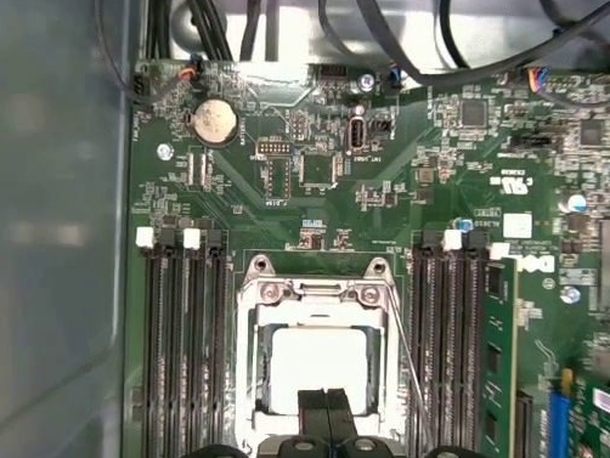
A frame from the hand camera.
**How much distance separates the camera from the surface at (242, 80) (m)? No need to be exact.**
0.23 m

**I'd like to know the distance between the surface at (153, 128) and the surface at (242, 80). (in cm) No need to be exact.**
5 cm

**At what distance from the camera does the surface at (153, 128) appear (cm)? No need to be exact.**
23 cm

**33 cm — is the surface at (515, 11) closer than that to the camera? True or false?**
true

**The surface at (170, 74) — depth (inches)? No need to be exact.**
9 in

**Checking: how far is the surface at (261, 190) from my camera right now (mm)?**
227 mm

